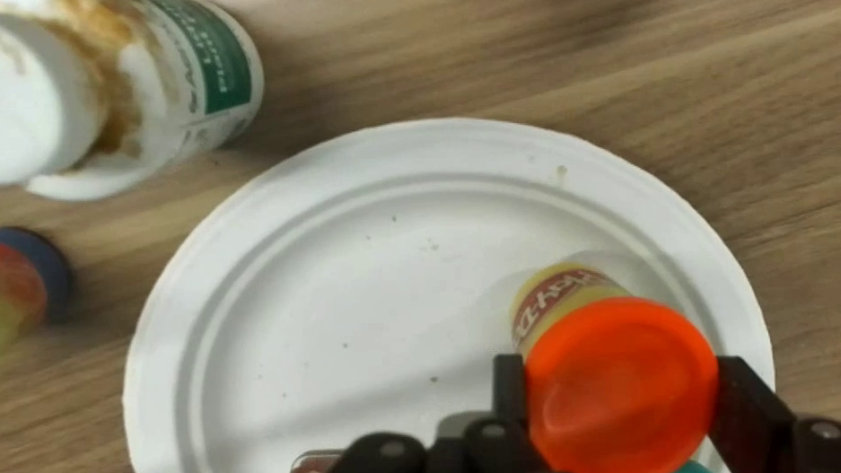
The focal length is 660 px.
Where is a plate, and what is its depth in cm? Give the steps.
Pixel: (323, 331)
Endpoints: (125, 419), (693, 210)
Apparent size = sqrt((693 - 125)^2 + (419 - 210)^2) = 605 px
True size: about 19.1 cm
Depth = focal length * true size / apparent size = 660 * 19.1 / 605 = 20.8 cm
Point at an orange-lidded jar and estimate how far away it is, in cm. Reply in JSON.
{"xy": [618, 356], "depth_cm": 15.6}
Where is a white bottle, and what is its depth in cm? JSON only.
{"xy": [96, 80], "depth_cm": 11.7}
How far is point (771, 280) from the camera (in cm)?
23.4
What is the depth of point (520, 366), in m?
0.156
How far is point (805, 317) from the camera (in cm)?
24.1
